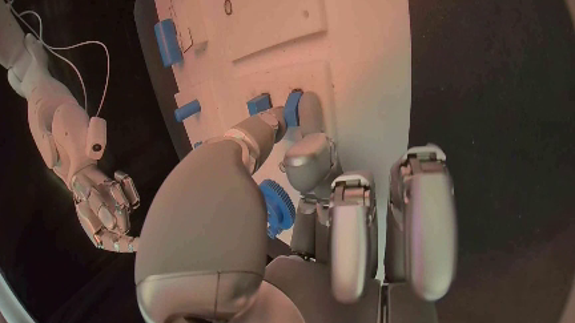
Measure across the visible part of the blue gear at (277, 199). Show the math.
Real size ≈ 5.8 cm
Opposite edges: (274, 182), (283, 231)
Apparent size = √((283 − 274)² + (231 − 182)²) = 50 px
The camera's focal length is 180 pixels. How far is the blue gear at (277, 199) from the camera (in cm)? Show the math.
Depth = focal length × real size ÷ apparent size = 180 × 5.8 ÷ 50 = 20.9 cm
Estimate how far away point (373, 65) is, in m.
0.095
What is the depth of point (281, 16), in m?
0.115
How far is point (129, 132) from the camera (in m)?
0.796
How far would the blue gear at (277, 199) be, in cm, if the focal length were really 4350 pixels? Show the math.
Depth = focal length × real size ÷ apparent size = 4350 × 5.8 ÷ 50 = 504.6 cm
